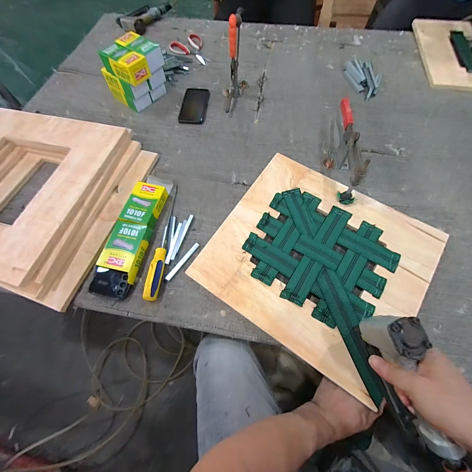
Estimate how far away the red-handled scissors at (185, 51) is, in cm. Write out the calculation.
Edges: (168, 45), (206, 59)
Physical span parallel to the image plane ≈ 15.1 cm
Apparent span = √((206 − 168)² + (59 − 45)²) = 40 px
Focal length ≈ 230 px
Distance = focal length × physical span / apparent span = 230 × 15.1 / 40 = 86.8 cm
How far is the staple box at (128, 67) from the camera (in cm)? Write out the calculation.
Edges: (100, 51), (150, 76)
Physical span parallel to the image plane ≈ 15.7 cm
Apparent span = √((150 − 100)² + (76 − 51)²) = 56 px
Distance = focal length × physical span / apparent span = 230 × 15.7 / 56 = 64.5 cm
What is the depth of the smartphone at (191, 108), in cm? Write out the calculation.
Edges: (197, 88), (190, 124)
Physical span parallel to the image plane ≈ 11.9 cm
Apparent span = √((197 − 190)² + (124 − 88)²) = 37 px
Distance = focal length × physical span / apparent span = 230 × 11.9 / 37 = 74.0 cm
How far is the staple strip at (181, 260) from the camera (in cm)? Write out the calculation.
Edges: (198, 243), (166, 280)
Physical span parallel to the image plane ≈ 10.9 cm
Apparent span = √((198 − 166)² + (280 − 243)²) = 49 px
Distance = focal length × physical span / apparent span = 230 × 10.9 / 49 = 51.2 cm
